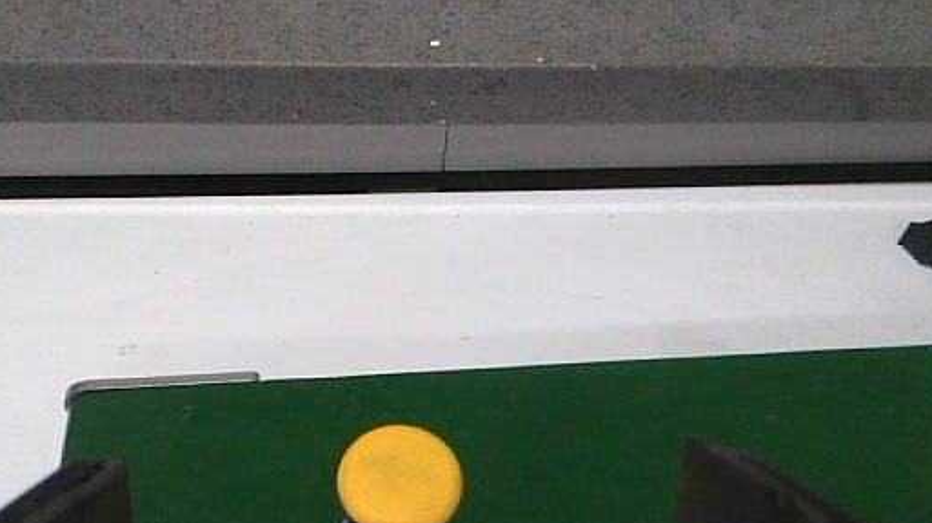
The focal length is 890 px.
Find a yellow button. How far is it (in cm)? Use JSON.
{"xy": [398, 474], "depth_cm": 27.6}
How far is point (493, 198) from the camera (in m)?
0.558
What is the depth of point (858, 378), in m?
0.391
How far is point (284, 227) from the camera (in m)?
0.532
